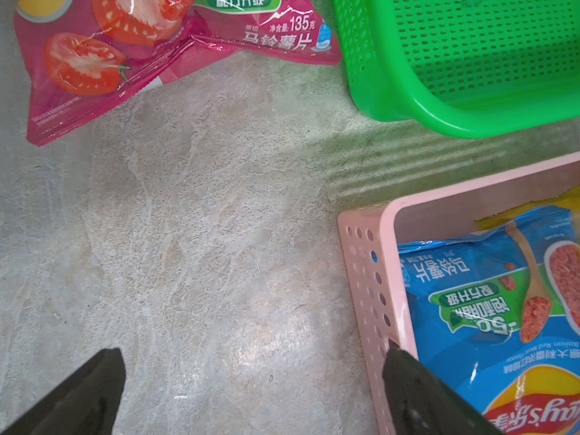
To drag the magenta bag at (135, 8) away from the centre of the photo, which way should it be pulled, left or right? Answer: left
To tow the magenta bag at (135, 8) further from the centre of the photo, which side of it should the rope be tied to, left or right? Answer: left
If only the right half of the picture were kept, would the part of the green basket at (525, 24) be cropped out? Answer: no
